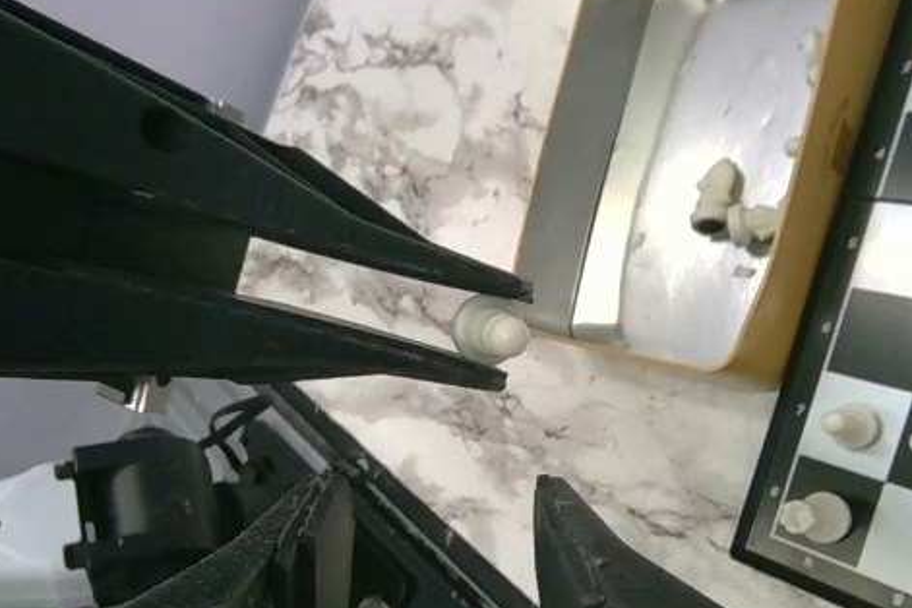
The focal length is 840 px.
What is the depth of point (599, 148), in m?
0.391
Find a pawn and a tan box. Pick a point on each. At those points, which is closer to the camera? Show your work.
Pawn: at (490, 328), depth ≈ 17.3 cm
Tan box: at (806, 169), depth ≈ 28.8 cm
Comparison: 17.3 < 28.8
Answer: pawn
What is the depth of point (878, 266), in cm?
29.4
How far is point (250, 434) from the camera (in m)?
0.582
